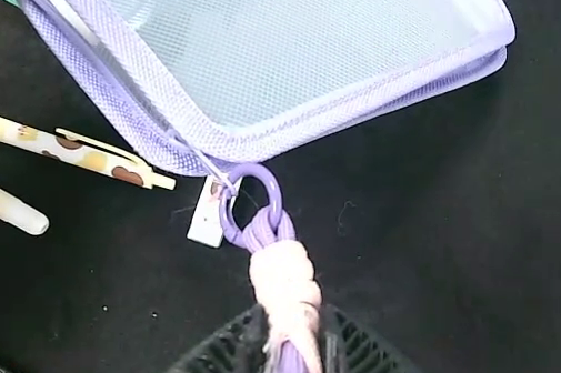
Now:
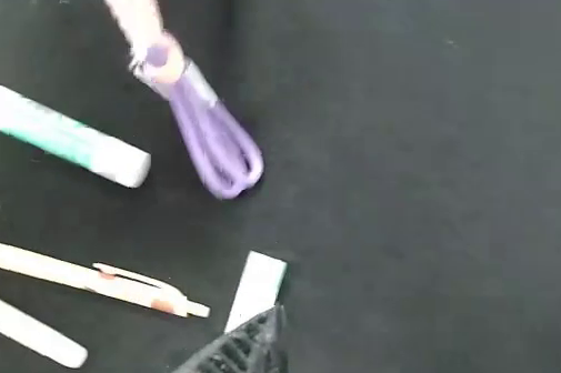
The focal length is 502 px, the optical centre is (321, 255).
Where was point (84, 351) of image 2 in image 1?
[46, 219]
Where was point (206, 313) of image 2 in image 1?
[171, 186]
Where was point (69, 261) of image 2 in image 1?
[29, 125]
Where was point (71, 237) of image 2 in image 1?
[27, 98]
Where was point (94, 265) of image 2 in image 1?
[57, 130]
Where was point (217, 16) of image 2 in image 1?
out of view
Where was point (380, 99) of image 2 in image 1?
out of view
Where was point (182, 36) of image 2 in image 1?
out of view
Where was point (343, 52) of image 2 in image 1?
out of view
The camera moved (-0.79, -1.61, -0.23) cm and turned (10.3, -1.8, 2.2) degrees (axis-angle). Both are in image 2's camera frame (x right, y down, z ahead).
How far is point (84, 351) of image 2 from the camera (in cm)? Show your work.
In image 1: (46, 219)
Lens distortion: small
Corrected for the turn = (46, 219) rotated by (-10.3, 1.8, -2.2) degrees = (65, 320)
Disparity in y = 320 - 351 = -31 px
Pixels from centre = 320 - 255 = 65 px
Depth = (focal length * move down - pixels from centre * move ahead) / disparity = (502 * (-1.61) - 65 * (-0.23)) / (-31) = (-808.22 - (-14.95)) / (-31) = -793.27 / (-31) = 25.6 cm
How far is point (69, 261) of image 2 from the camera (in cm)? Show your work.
In image 1: (29, 125)
Lens distortion: small
Corrected for the turn = (29, 125) rotated by (-10.3, 1.8, -2.2) degrees = (54, 230)
Disparity in y = 230 - 261 = -31 px
Pixels from centre = 230 - 255 = -25 px
Depth = (focal length * move down - pixels from centre * move ahead) / disparity = (502 * (-1.61) - (-25) * (-0.23)) / (-31) = (-808.22 - 5.75) / (-31) = -813.97 / (-31) = 26.3 cm
